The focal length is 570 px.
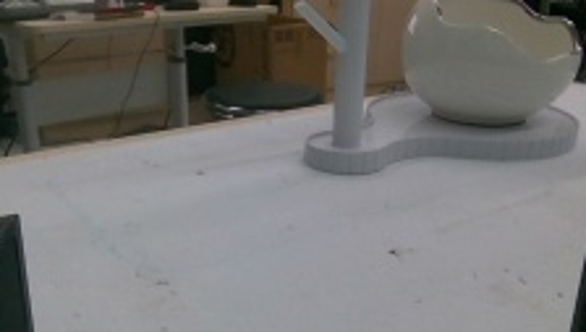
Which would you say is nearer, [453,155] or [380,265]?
[380,265]

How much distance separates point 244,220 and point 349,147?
11.7cm

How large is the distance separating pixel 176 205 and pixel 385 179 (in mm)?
141

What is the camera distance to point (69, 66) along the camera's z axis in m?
1.912

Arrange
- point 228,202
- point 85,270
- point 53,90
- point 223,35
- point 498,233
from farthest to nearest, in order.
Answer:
point 223,35 > point 53,90 > point 228,202 > point 498,233 > point 85,270

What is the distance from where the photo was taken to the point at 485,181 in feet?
1.258

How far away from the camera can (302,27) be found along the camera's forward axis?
2.306m

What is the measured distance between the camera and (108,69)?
1.972 meters

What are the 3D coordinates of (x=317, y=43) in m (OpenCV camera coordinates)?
(0.094, -0.496, 2.365)

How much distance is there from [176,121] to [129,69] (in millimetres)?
251

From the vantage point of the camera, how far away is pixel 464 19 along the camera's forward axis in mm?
506

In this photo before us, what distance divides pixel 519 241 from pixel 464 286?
0.062m

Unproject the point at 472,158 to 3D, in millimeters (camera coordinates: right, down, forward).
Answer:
(129, -5, 428)

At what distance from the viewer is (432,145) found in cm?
42.9

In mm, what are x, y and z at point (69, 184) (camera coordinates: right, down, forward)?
(-144, 12, 352)

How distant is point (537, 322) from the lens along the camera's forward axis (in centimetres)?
23.1

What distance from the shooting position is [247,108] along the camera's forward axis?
4.494 ft

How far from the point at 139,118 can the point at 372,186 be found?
188.3cm

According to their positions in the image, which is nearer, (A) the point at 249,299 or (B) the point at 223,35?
(A) the point at 249,299

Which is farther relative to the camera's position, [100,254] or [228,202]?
[228,202]

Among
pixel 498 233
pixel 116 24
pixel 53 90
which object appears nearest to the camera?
pixel 498 233

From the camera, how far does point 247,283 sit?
24.8cm

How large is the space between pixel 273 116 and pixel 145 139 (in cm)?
14.6
